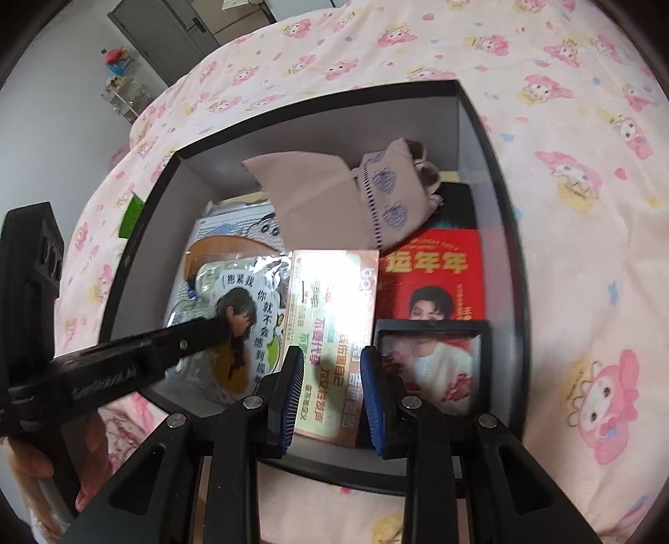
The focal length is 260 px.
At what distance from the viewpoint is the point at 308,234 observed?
0.186 meters

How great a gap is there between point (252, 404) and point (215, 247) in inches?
6.99

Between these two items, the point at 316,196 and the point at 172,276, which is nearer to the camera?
the point at 316,196

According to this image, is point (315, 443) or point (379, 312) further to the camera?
point (379, 312)

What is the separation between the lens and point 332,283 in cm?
14.1

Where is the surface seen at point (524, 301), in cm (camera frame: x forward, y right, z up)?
(7.7, 7.3, -0.6)

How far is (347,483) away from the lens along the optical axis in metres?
0.071

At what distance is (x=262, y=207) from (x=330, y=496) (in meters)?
0.251

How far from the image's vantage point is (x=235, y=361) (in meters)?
0.155

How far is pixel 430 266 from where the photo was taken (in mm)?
157

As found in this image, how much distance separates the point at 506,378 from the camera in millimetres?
87

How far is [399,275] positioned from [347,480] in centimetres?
12.2

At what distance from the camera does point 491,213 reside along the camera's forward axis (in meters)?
0.120

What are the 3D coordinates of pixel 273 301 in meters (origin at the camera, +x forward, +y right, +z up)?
(0.155, -0.035, -0.009)

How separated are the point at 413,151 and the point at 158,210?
255mm

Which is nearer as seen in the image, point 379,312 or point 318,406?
point 318,406

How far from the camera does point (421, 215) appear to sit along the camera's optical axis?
0.518ft

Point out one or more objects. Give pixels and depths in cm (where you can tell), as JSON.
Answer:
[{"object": "bed", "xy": [565, 126]}, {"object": "red booklet", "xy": [435, 268], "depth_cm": 15.5}, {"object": "pale card", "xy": [330, 335], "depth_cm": 13.6}, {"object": "cartoon sticker", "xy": [247, 331], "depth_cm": 15.7}]
